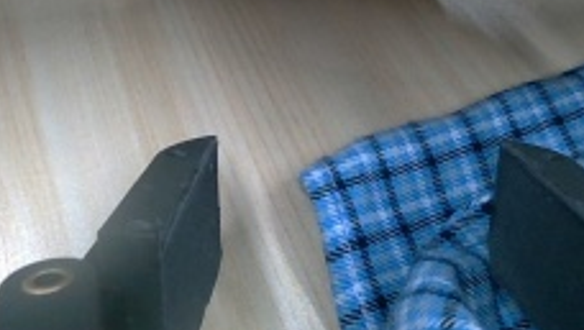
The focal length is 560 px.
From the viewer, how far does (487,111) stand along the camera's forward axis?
120mm

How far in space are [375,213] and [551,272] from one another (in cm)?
4.2

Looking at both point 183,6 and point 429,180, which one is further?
point 183,6

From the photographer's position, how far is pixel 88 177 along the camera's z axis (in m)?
0.115

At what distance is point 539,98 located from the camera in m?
0.121

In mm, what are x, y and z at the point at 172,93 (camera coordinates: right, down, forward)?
(-27, -16, 126)

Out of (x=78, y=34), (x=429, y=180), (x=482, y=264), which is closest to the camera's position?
(x=482, y=264)

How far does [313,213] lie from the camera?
0.372 feet

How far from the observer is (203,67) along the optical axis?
13.0cm

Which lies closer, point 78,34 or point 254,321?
point 254,321

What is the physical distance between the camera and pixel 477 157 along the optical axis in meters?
0.115

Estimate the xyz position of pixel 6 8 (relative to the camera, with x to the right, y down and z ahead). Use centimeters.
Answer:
(-7.0, -3.9, 13.7)

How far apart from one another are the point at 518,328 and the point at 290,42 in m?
0.083

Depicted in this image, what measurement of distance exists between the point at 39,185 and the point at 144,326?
0.199 feet

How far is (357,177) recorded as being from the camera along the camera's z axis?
0.112 metres

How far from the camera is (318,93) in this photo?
12.8 centimetres

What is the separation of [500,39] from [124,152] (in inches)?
3.73

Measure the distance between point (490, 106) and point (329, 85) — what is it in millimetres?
36

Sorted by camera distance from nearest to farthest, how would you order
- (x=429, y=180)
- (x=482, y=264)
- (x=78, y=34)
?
(x=482, y=264), (x=429, y=180), (x=78, y=34)

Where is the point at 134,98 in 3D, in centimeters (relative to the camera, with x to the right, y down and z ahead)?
(-3.5, -1.5, 12.5)

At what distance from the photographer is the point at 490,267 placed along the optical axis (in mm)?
90

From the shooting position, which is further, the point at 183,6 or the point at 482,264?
the point at 183,6
